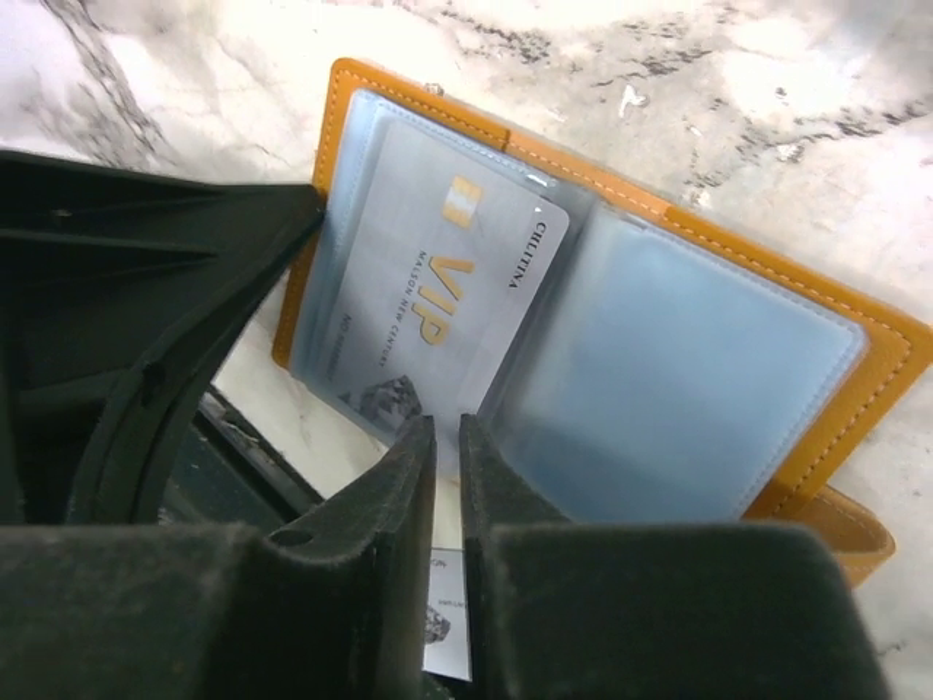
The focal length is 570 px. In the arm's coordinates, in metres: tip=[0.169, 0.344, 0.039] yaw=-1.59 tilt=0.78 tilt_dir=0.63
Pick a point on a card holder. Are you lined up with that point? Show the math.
Card holder: pixel (688, 378)
Spot straight below the gripper: (493, 399)
Error right in the picture ≈ 0.057 m
Error up in the picture ≈ 0.020 m
Picture right, in the arm's axes = (cos(yaw), sin(yaw)) = (cos(-1.59), sin(-1.59)) = (-0.019, -1.000)
Picture up, in the arm's axes = (-sin(yaw), cos(yaw)) = (1.000, -0.019)
Move = error right * picture right + error up * picture up = 0.057 * (-0.019, -1.000) + 0.020 * (1.000, -0.019) = (0.019, -0.057) m
New position = tip + move = (0.169, 0.344) + (0.019, -0.057) = (0.188, 0.287) m
Distance to move = sqrt(0.019^2 + (-0.057)^2) = 0.060 m
Lined up (within 0.02 m)? 0.060 >= 0.02, so no
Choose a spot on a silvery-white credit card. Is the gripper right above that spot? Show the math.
Silvery-white credit card: pixel (455, 244)
Spot straight below the gripper: (493, 399)
Error right in the picture ≈ -0.003 m
Error up in the picture ≈ 0.046 m
Picture right, in the arm's axes = (cos(yaw), sin(yaw)) = (cos(-1.59), sin(-1.59)) = (-0.019, -1.000)
Picture up, in the arm's axes = (-sin(yaw), cos(yaw)) = (1.000, -0.019)
Move = error right * picture right + error up * picture up = -0.003 * (-0.019, -1.000) + 0.046 * (1.000, -0.019) = (0.046, 0.002) m
New position = tip + move = (0.169, 0.344) + (0.046, 0.002) = (0.215, 0.346) m
Distance to move = sqrt(0.046^2 + 0.002^2) = 0.046 m
Lined up (within 0.02 m)? 0.046 >= 0.02, so no
